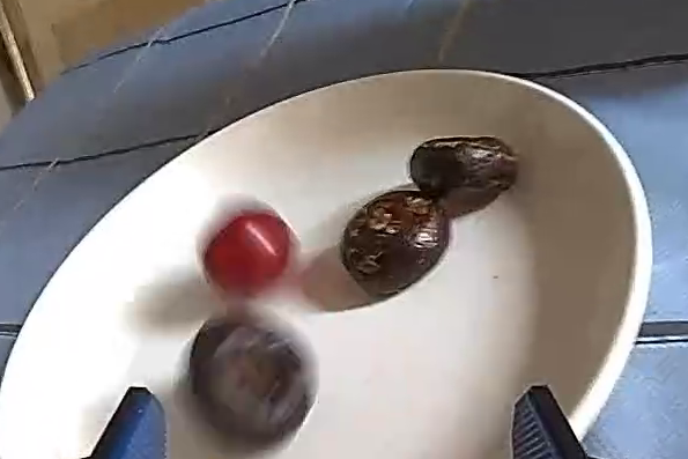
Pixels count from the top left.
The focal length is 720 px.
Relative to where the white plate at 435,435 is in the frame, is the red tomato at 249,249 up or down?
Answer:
up
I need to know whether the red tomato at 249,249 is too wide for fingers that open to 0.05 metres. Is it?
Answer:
Nope
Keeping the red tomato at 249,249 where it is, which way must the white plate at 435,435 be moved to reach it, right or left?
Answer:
left
